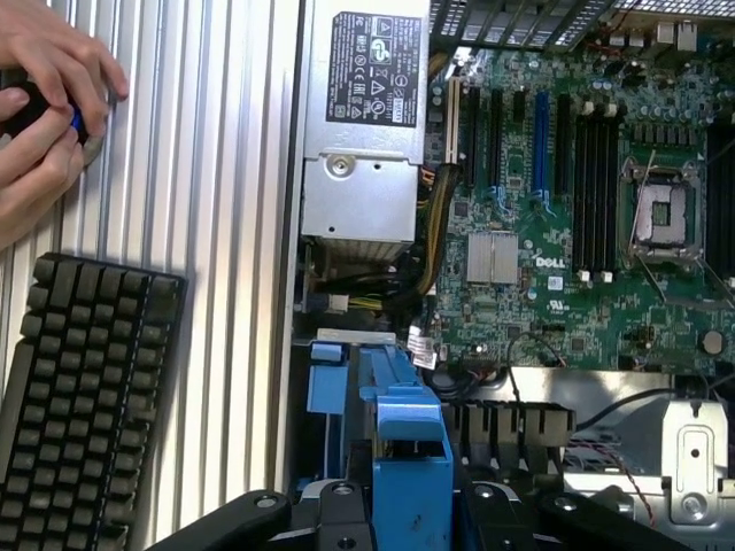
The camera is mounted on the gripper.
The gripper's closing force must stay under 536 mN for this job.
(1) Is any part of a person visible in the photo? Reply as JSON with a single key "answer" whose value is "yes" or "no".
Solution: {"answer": "yes"}
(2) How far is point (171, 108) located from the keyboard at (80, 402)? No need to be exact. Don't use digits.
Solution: Twenty-seven centimetres
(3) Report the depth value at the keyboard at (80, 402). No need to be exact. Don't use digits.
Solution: Thirty-six centimetres
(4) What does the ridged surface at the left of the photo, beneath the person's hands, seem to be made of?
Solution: It seems to be made of metal.
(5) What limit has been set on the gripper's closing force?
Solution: The closing force must stay under 536 mN.
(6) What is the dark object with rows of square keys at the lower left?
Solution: A computer keyboard
